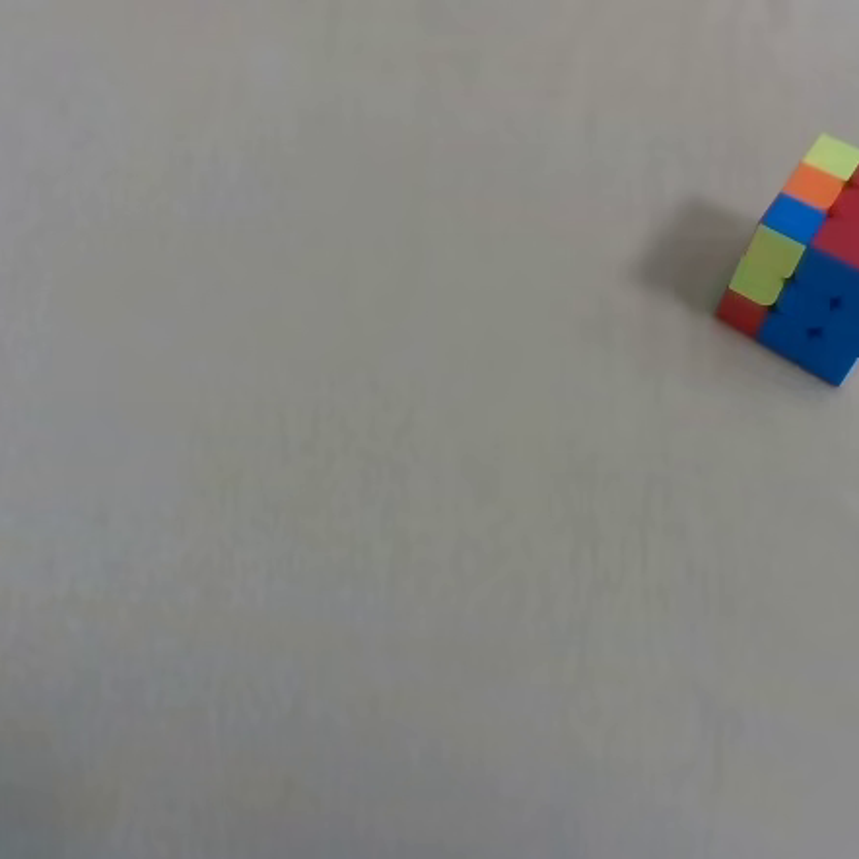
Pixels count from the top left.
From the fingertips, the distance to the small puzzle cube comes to 32.2 centimetres.
